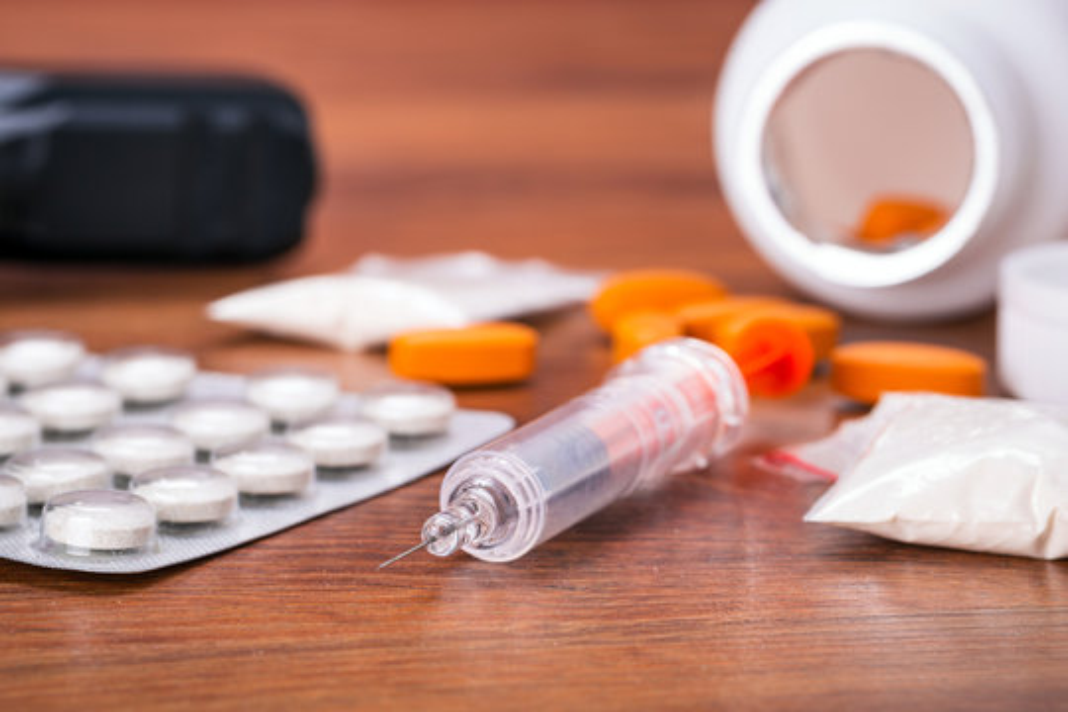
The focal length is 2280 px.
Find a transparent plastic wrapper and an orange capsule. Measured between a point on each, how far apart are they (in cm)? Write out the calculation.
Transparent plastic wrapper: pixel (402, 299), depth ≈ 29.0 cm
Orange capsule: pixel (467, 355), depth ≈ 27.4 cm
Offset across the image ≈ 1.1 cm
Depth offset = 29.0 − 27.4 = 1.6 cm
Distance = √(offset across the image² + depth offset²) = √(1.1² + 1.6²) = 1.9 cm
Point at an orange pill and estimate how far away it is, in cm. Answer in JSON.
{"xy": [904, 370], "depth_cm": 26.5}
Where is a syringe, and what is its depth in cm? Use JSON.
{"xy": [590, 453], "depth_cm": 22.7}
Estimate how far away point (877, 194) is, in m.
0.310
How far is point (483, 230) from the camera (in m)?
0.365
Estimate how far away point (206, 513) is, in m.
0.222
